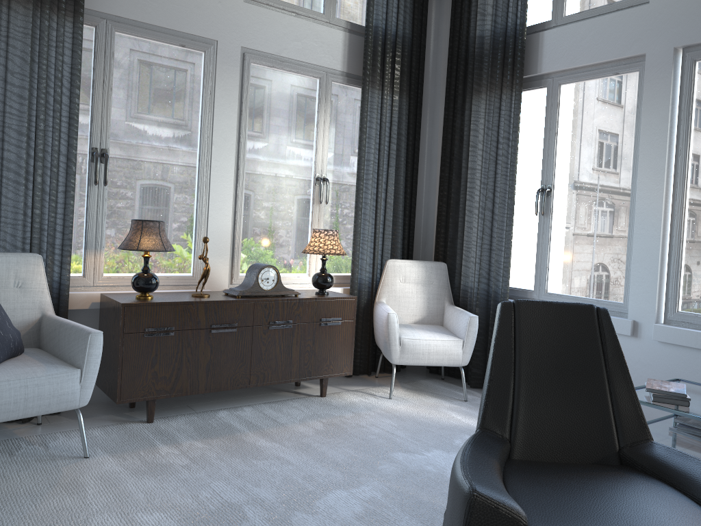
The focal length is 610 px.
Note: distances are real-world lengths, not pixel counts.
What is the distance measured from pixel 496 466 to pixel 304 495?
91 cm

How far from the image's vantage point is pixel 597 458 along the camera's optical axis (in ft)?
6.23

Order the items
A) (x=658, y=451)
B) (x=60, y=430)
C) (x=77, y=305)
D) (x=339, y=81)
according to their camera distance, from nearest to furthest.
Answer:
(x=658, y=451)
(x=60, y=430)
(x=77, y=305)
(x=339, y=81)

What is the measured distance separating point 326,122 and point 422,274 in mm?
1227

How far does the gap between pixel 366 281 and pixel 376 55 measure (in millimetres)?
1552

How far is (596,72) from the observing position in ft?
11.9

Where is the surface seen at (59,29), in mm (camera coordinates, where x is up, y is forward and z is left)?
(1025, 2970, 1423)

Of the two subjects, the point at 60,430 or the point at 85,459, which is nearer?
the point at 85,459

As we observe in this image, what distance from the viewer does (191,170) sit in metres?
3.56

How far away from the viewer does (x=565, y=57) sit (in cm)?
376

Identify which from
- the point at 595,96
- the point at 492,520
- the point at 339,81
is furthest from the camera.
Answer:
the point at 339,81

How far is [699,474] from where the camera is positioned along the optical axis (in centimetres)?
166

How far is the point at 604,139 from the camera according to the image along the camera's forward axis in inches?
142

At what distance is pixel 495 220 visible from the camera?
4044 millimetres

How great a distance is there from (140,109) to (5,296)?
4.04 ft

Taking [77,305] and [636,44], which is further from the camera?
[636,44]

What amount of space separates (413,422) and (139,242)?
5.58 feet

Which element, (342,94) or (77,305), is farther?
(342,94)

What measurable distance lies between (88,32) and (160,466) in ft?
7.27

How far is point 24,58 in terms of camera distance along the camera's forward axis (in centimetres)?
286

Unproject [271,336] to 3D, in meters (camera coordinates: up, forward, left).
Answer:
(-0.54, 3.35, 0.44)

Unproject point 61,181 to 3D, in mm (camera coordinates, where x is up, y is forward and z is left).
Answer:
(288, 3037, 1448)

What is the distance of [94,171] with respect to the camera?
3216mm
